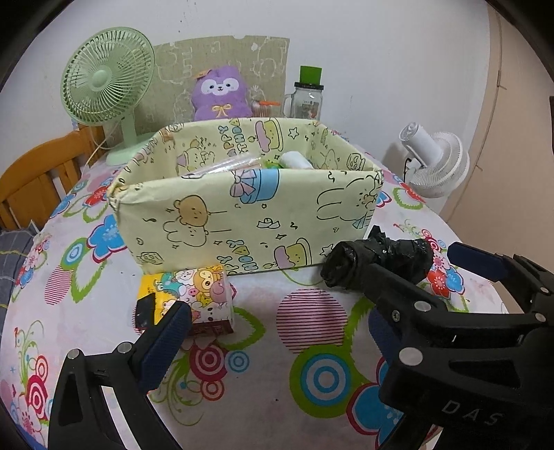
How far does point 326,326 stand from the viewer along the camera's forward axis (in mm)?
156

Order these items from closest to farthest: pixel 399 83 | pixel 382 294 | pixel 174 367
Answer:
pixel 382 294 < pixel 174 367 < pixel 399 83

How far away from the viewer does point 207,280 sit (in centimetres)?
14.9

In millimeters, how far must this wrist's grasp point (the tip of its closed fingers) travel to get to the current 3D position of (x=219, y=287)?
45

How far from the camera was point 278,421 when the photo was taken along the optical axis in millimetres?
103

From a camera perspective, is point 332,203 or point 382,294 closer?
point 382,294

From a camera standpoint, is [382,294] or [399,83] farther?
[399,83]

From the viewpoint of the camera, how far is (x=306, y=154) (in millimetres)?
261

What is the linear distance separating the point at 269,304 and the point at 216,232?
2.87 inches

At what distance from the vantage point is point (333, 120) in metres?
0.606

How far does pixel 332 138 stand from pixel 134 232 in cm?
20.0

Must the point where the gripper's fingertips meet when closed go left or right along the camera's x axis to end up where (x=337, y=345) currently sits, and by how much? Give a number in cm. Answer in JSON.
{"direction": "right", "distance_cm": 4.5}

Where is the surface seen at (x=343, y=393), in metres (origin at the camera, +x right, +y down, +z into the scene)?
(0.045, 0.106, 0.118)

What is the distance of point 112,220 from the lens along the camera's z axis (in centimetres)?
22.7

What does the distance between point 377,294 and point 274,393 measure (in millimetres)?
95

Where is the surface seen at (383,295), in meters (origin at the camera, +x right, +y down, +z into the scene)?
(0.046, 0.023, 0.084)

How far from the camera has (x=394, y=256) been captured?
0.527 feet

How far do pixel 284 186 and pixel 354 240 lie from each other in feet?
0.293

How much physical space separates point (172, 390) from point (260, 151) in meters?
0.263

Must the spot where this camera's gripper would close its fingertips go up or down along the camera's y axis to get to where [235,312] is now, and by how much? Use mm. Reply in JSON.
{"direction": "down", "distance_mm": 21}

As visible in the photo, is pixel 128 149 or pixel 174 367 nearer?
pixel 174 367

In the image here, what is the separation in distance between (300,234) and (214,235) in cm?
6.2

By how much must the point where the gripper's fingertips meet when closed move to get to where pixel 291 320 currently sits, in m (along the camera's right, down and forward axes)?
(0.010, 0.027, 0.028)

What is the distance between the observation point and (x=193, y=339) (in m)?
0.140

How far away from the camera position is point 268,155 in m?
0.253

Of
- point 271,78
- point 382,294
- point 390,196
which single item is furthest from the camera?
point 271,78

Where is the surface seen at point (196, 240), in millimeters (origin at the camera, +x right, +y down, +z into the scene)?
(-57, -1, 139)
